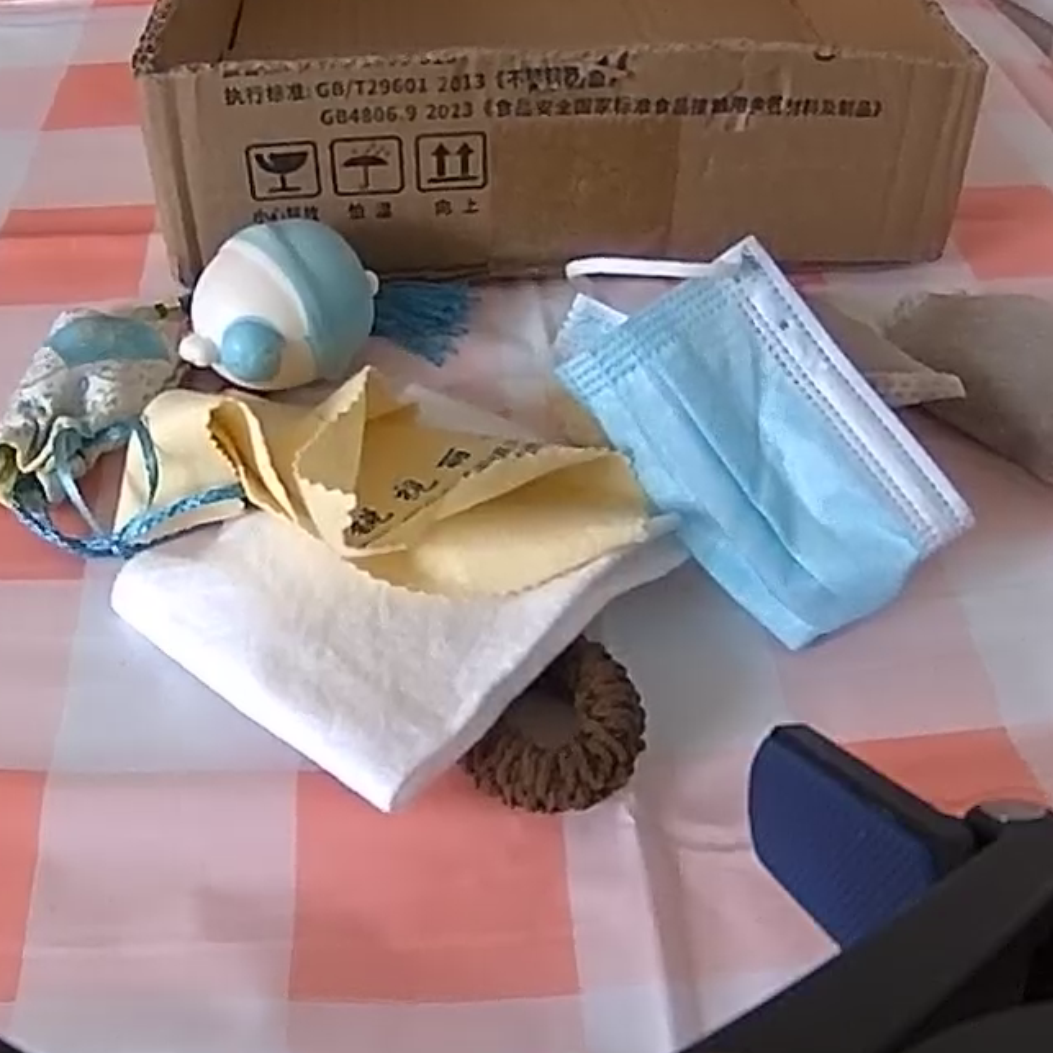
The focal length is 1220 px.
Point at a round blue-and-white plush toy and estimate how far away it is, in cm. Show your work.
Pixel: (282, 310)
Opposite edges: (195, 285), (370, 324)
Apparent size = √((370 - 195)² + (324 - 285)²) = 179 px
True size ≈ 4.9 cm
Depth = focal length · true size / apparent size = 1220 · 4.9 / 179 = 33.4 cm
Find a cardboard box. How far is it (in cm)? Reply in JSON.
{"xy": [382, 102], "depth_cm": 33.3}
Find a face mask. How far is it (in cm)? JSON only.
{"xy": [809, 501], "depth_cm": 26.5}
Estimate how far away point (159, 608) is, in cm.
27.9
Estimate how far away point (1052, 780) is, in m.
0.240
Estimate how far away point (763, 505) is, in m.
0.266
